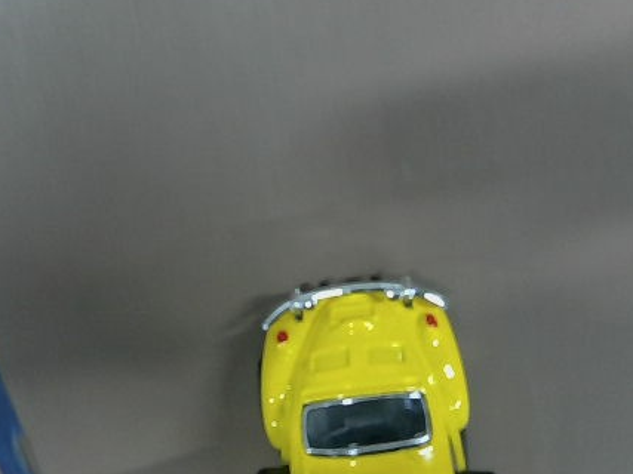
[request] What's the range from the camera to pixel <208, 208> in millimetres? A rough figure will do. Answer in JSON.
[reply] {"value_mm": 165}
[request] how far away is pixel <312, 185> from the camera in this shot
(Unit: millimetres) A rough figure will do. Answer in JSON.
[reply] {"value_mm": 164}
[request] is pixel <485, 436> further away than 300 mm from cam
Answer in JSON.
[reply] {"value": false}
